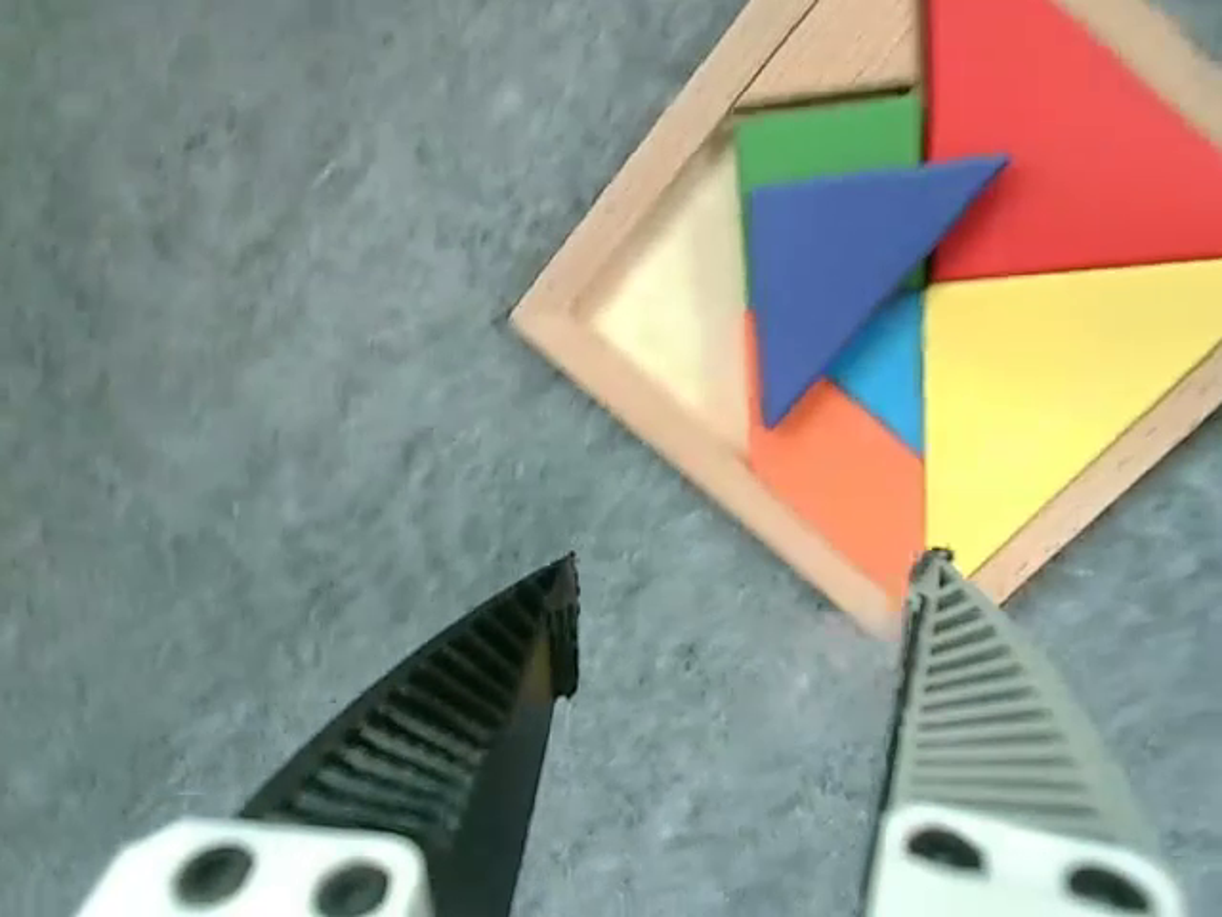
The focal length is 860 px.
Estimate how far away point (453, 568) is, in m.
0.214
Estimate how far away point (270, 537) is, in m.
0.222
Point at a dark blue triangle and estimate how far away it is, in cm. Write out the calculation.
Pixel: (833, 243)
Edges: (765, 186), (890, 295)
Apparent span = sqrt((890 - 765)**2 + (295 - 186)**2) = 166 px
True span ~ 3.2 cm
Depth = focal length * true span / apparent span = 860 * 3.2 / 166 = 16.6 cm
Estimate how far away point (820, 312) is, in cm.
16.8
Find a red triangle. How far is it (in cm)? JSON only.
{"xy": [1110, 182], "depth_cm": 16.2}
